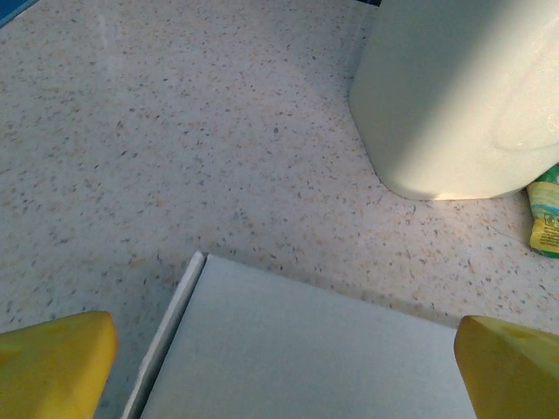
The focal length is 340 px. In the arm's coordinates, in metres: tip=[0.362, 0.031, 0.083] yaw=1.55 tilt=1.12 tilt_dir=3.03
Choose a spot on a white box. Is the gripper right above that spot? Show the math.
White box: at (306, 350)
Spot straight below the gripper: (253, 380)
Gap right in the picture: about 0.024 m
Gap up in the picture: about 0.014 m
Picture right, in the arm's axes = (cos(yaw), sin(yaw)) = (cos(1.55), sin(1.55)) = (0.021, 1.000)
Picture up, in the arm's axes = (-sin(yaw), cos(yaw)) = (-1.000, 0.021)
Move = gap right * picture right + gap up * picture up = 0.024 * (0.021, 1.000) + 0.014 * (-1.000, 0.021) = (-0.013, 0.024) m
New position = tip + move = (0.362, 0.031) + (-0.013, 0.024) = (0.349, 0.055) m
Length of the move = sqrt((-0.013)^2 + 0.024^2) = 0.027 m
Lined up (within 0.02 m)? 0.027 >= 0.02, so no
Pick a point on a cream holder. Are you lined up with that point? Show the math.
Cream holder: at (463, 87)
Spot straight below the gripper: (253, 380)
Gap right in the picture: about 0.081 m
Gap up in the picture: about 0.113 m
Picture right, in the arm's axes = (cos(yaw), sin(yaw)) = (cos(1.55), sin(1.55)) = (0.021, 1.000)
Picture up, in the arm's axes = (-sin(yaw), cos(yaw)) = (-1.000, 0.021)
Move = gap right * picture right + gap up * picture up = 0.081 * (0.021, 1.000) + 0.113 * (-1.000, 0.021) = (-0.111, 0.083) m
New position = tip + move = (0.362, 0.031) + (-0.111, 0.083) = (0.251, 0.114) m
Length of the move = sqrt((-0.111)^2 + 0.083^2) = 0.139 m
Lined up (within 0.02 m)? 0.139 >= 0.02, so no
